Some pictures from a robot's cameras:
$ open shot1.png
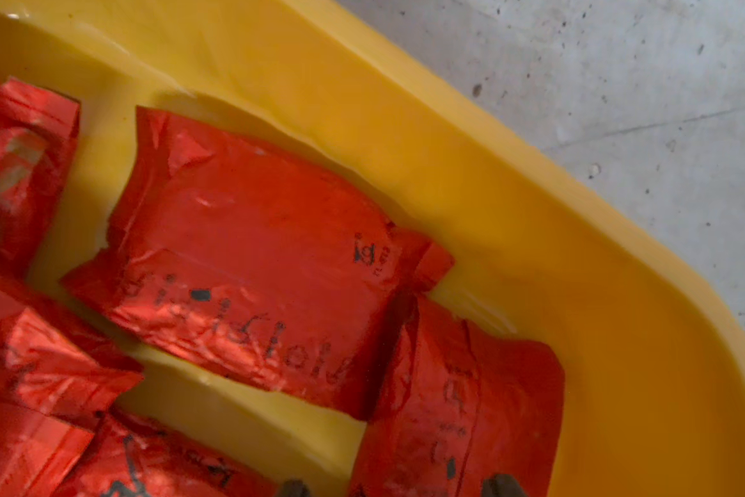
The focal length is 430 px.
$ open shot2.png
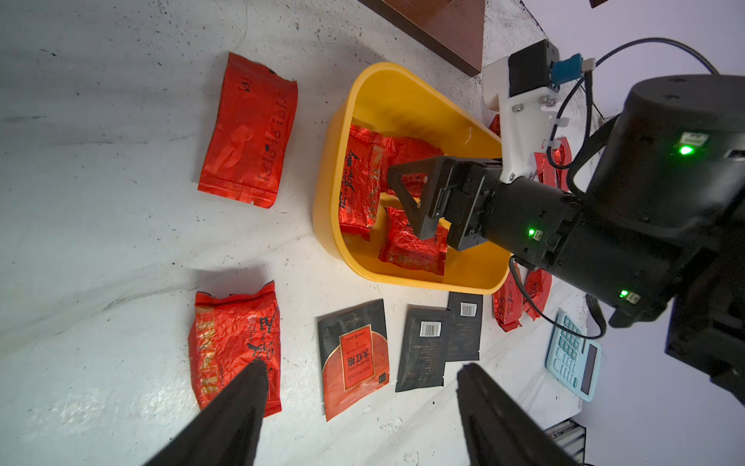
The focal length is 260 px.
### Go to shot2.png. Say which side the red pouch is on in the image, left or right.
left

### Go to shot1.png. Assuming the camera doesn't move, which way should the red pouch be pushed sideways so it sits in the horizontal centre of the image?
right

